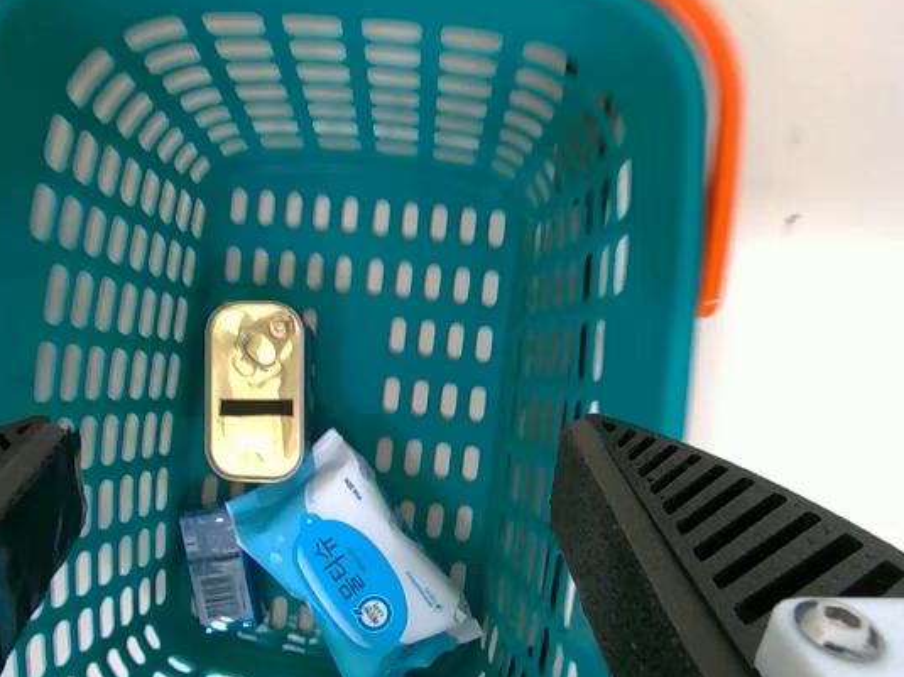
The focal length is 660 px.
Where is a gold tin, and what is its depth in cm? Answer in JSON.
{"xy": [257, 392], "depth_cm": 37.6}
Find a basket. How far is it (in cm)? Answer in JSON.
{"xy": [397, 169], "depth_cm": 41.2}
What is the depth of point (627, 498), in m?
0.093
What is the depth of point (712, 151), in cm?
20.6
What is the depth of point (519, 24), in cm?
25.7
